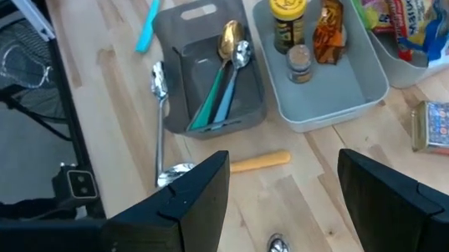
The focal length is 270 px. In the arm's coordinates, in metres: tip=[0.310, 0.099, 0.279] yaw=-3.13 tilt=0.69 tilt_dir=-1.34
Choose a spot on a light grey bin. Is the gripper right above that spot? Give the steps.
Light grey bin: pixel (345, 88)
Going straight down, the gripper lands at: (308, 193)
Error right in the picture ~ 0.064 m
Error up in the picture ~ 0.154 m
Picture right, in the arm's axes = (cos(yaw), sin(yaw)) = (cos(-3.13), sin(-3.13)) = (-1.000, -0.012)
Picture up, in the arm's axes = (-sin(yaw), cos(yaw)) = (0.012, -1.000)
Move = error right * picture right + error up * picture up = 0.064 * (-1.000, -0.012) + 0.154 * (0.012, -1.000) = (-0.062, -0.155) m
New position = tip + move = (0.310, 0.099) + (-0.062, -0.155) = (0.248, -0.056) m
Length of the move = sqrt((-0.062)**2 + (-0.155)**2) = 0.167 m
Lined up (within 0.02 m)? 0.167 >= 0.02, so no
